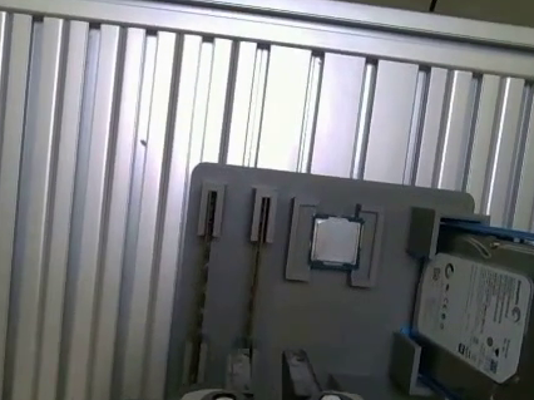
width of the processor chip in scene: 3.3 cm.
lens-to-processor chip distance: 34.6 cm.
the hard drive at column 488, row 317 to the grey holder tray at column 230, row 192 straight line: 17.9 cm.
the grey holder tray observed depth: 35.0 cm.
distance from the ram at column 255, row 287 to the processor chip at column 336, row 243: 6.5 cm.
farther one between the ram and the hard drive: The ram.
